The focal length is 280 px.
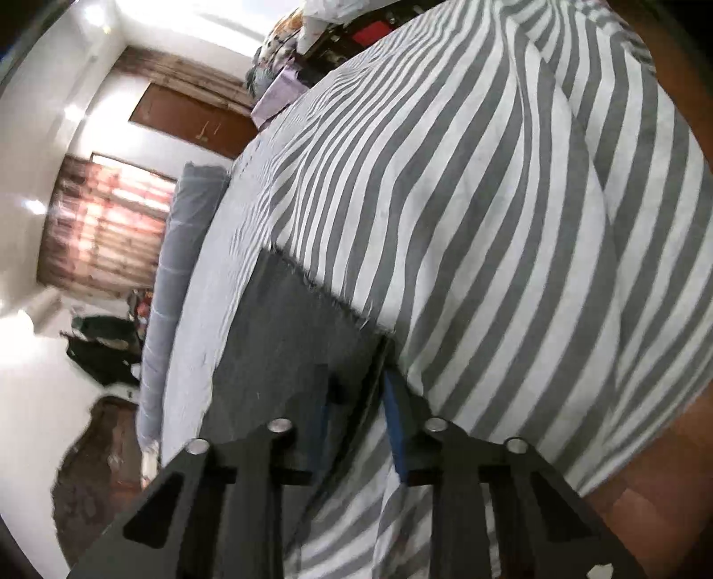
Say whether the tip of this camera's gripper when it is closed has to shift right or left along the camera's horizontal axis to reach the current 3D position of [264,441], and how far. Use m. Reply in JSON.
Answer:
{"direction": "left", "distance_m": 0.026}

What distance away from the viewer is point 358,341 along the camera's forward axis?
0.12 meters

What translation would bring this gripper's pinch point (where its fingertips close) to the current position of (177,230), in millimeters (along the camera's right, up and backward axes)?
(-677, 313, -741)

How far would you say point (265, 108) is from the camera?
1.89 meters

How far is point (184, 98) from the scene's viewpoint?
2235 mm

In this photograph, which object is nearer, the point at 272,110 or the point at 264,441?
the point at 264,441

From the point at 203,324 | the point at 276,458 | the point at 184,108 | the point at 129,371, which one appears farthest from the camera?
the point at 184,108

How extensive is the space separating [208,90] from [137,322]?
277.8cm

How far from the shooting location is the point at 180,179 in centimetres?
82.9

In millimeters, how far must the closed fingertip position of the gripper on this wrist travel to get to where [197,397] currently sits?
299

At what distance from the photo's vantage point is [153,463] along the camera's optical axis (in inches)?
33.60

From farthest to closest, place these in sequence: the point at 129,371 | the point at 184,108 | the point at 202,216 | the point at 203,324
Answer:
the point at 184,108
the point at 129,371
the point at 202,216
the point at 203,324

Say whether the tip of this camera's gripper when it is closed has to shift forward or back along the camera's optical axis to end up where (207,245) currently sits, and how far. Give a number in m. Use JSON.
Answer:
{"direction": "forward", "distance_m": 0.548}

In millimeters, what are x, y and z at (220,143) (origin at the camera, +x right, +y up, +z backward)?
(-1676, 1996, -2741)

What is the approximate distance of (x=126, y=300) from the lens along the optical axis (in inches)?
106.46

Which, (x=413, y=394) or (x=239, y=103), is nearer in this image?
(x=413, y=394)

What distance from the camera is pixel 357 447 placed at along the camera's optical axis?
10.8 cm

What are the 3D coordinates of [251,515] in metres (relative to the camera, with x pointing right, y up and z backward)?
(-0.022, -0.045, -0.042)

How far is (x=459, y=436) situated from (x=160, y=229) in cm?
368.8

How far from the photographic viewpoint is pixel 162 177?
247.3cm

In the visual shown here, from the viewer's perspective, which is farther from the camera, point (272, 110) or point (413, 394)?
point (272, 110)

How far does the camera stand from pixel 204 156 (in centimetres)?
269.4

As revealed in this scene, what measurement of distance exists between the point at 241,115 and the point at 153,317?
121.60 inches

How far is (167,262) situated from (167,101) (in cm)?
312.1

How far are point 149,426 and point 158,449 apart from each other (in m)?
0.13

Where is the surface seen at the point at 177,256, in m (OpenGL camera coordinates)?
(-0.680, 0.175, -0.893)

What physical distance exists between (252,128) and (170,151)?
1.10m
